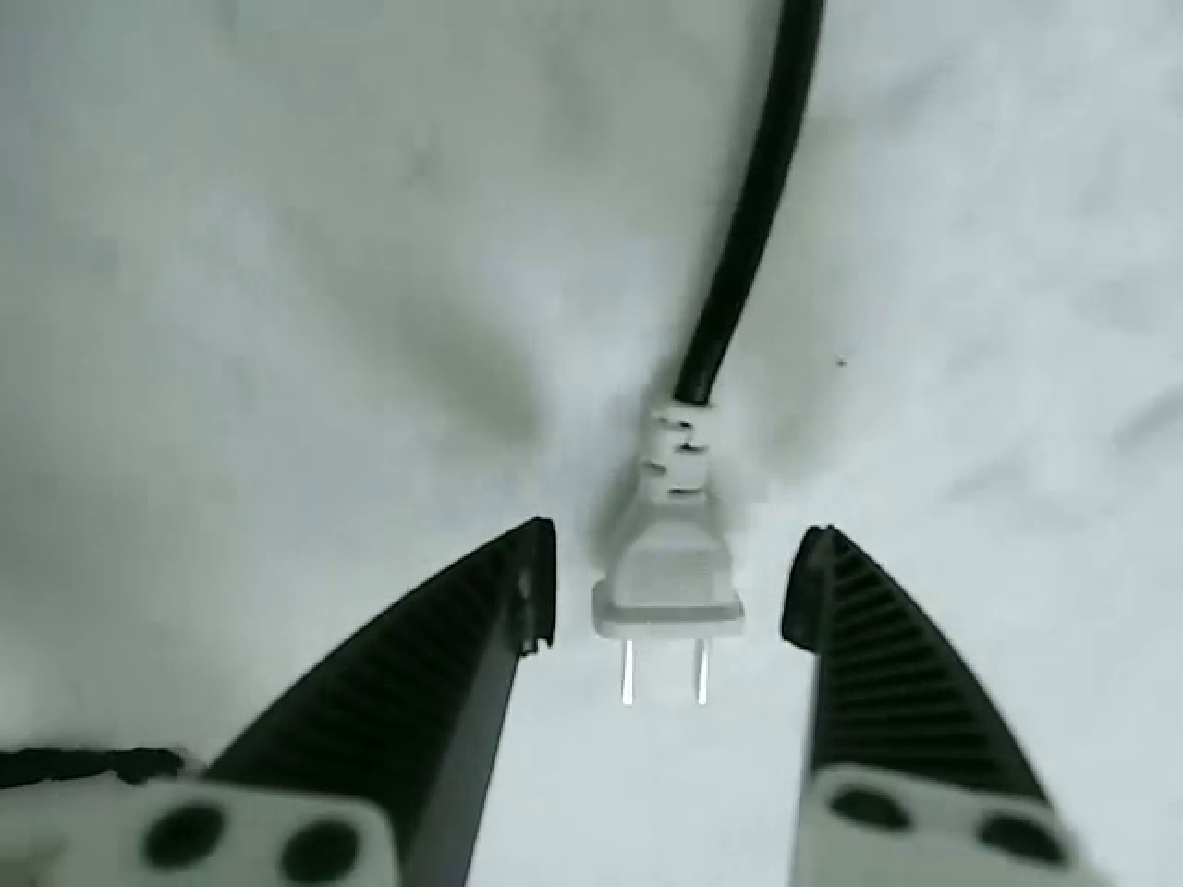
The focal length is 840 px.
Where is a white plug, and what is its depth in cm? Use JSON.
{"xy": [668, 586], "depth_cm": 14.1}
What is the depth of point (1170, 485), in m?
0.138
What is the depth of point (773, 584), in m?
0.154
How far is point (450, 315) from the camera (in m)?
0.128
